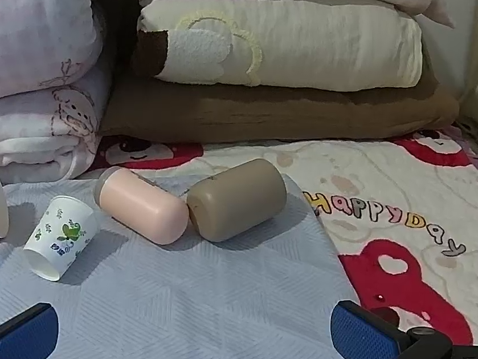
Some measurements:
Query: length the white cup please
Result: Maybe 9.8 cm.
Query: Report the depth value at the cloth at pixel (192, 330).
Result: It's roughly 41.0 cm from the lens.
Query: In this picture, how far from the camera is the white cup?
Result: Approximately 44.9 cm.
